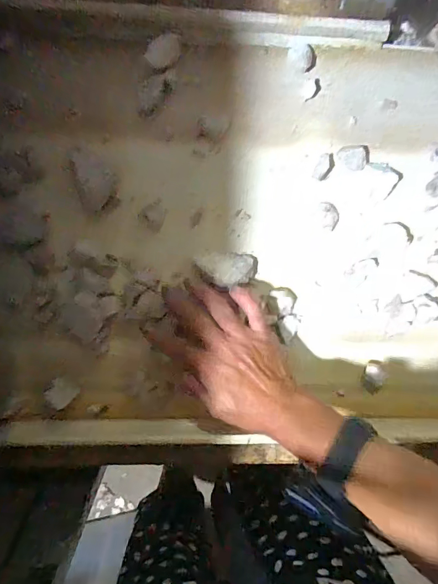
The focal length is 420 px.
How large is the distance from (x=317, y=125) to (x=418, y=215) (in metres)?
0.14

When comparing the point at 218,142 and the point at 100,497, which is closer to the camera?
the point at 218,142

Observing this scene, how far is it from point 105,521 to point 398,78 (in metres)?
1.08

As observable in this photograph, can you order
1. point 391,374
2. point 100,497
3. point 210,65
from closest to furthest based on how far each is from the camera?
1. point 210,65
2. point 391,374
3. point 100,497

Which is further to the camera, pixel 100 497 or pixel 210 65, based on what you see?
pixel 100 497

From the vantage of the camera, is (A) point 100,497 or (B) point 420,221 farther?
(A) point 100,497

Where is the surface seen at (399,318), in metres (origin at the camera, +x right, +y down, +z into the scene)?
(0.191, 0.028, 0.439)

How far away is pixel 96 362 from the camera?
1.386ft

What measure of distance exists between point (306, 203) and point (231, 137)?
0.10 m

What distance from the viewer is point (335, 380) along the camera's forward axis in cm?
46.7

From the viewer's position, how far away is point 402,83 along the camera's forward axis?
42.4cm

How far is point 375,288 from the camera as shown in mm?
440

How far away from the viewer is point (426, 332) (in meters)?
0.44

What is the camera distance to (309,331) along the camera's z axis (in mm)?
444

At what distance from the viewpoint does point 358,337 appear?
0.45 metres

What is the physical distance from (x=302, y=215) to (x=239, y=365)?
0.547ft

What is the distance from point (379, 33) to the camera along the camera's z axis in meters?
0.40

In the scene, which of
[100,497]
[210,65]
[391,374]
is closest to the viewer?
[210,65]

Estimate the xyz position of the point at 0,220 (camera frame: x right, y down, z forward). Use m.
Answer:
(-0.205, -0.067, 0.391)

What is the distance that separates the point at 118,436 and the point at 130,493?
703mm

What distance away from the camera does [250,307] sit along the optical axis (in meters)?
0.39

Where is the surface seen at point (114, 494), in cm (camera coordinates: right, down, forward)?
(-25.8, 50.0, 102.8)

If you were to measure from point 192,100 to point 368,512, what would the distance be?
15.25 inches
